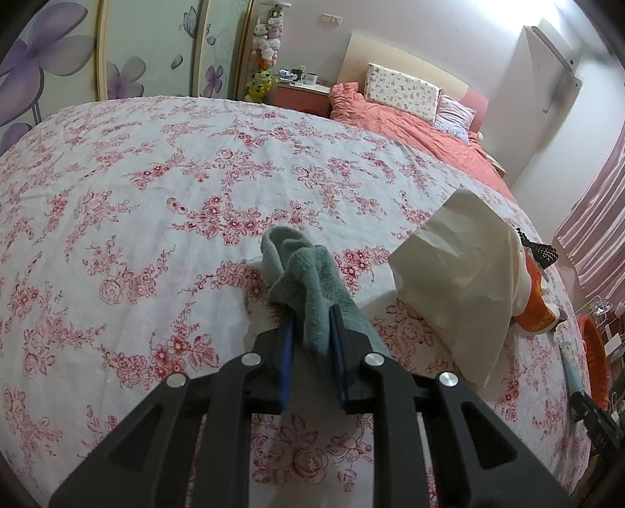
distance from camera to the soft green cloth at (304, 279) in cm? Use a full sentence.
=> Measured from the camera, the soft green cloth at (304, 279) is 11.3 cm away.
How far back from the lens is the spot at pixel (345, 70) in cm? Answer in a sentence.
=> The distance from the camera to the spot at pixel (345, 70) comes out to 158.1 cm.
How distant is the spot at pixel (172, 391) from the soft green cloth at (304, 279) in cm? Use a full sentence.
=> The Euclidean distance from the soft green cloth at (304, 279) to the spot at pixel (172, 391) measures 7.4 cm.
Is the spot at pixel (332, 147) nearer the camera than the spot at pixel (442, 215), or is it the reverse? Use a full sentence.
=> Of the spot at pixel (442, 215) and the spot at pixel (332, 147), the one nearer the lens is the spot at pixel (442, 215).
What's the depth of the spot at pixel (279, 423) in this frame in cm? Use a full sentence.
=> Looking through the camera, the spot at pixel (279, 423) is about 9.2 cm away.
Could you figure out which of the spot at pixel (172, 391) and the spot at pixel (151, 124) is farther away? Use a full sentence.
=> Of the spot at pixel (172, 391) and the spot at pixel (151, 124), the one sitting further away is the spot at pixel (151, 124).
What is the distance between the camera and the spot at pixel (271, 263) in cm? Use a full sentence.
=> The picture puts the spot at pixel (271, 263) at a depth of 13.0 cm.
